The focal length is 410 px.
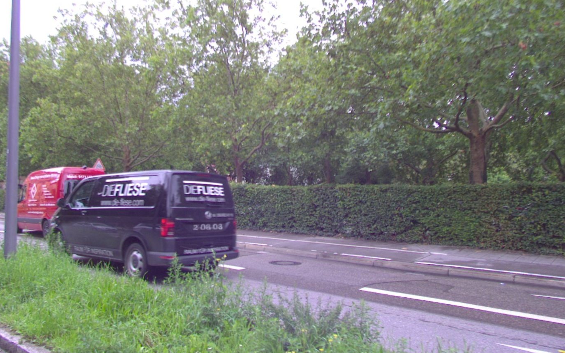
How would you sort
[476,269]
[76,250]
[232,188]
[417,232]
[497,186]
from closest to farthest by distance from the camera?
[232,188], [76,250], [476,269], [497,186], [417,232]

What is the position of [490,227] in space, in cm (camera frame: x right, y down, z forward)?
(576, 137, 1176)

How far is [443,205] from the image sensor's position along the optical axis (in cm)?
1248

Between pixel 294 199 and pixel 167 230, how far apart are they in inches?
397

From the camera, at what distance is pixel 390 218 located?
13519mm

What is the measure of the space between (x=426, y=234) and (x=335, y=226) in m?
3.12

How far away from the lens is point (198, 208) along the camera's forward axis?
20.4 feet

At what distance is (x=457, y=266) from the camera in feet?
30.0

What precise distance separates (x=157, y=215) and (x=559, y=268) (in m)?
8.37

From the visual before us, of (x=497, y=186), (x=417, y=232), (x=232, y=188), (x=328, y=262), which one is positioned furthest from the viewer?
(x=417, y=232)

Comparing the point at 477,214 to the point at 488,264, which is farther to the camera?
the point at 477,214

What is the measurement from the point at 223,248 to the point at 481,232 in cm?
850

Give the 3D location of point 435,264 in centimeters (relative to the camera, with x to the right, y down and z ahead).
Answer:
(338, 191, 930)

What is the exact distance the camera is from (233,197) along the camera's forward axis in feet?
22.3

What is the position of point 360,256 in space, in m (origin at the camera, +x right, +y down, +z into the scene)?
(2.00, 2.01, 10.74)

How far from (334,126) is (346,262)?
5.57 metres

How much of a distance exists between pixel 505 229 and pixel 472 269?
11.4ft

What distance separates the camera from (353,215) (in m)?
14.3

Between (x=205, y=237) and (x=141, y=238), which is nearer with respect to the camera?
(x=205, y=237)

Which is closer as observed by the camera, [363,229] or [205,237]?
[205,237]

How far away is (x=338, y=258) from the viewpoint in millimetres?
10585

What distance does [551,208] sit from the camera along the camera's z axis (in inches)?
430

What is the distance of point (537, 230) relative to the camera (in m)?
11.1
